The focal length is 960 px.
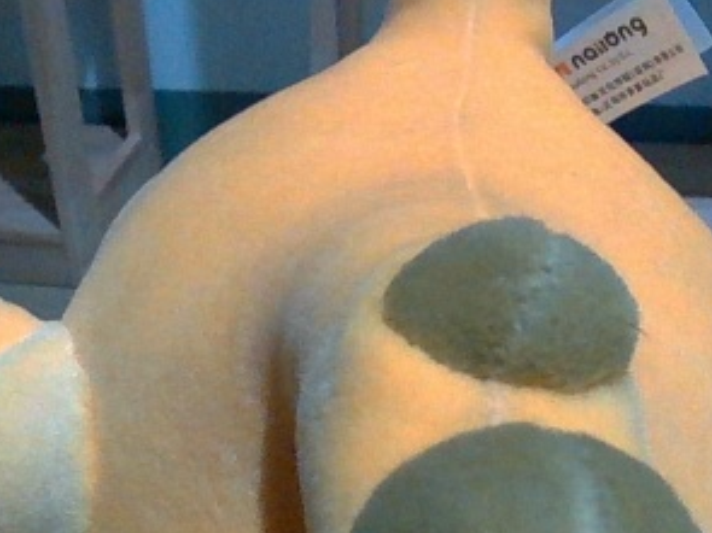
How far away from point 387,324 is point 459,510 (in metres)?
0.019

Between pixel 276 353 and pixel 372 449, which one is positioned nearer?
pixel 372 449

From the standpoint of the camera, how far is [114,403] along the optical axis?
132mm

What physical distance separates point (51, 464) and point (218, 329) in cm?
3.3

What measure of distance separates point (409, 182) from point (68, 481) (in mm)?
62

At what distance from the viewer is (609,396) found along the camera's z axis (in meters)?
0.073

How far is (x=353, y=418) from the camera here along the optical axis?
0.235ft

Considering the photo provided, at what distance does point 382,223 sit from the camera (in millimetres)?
117

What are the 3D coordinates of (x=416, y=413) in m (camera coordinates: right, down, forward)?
(0.004, 0.011, 0.070)

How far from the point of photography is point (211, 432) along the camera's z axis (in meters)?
0.118

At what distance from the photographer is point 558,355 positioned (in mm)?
70

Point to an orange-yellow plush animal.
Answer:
(302, 268)

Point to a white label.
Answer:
[633,47]

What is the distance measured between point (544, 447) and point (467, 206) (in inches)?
2.63

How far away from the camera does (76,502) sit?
0.425 ft

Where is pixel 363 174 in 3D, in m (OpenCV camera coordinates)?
(0.001, -0.013, 0.135)

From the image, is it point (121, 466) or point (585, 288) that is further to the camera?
point (121, 466)

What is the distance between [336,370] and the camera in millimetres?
75
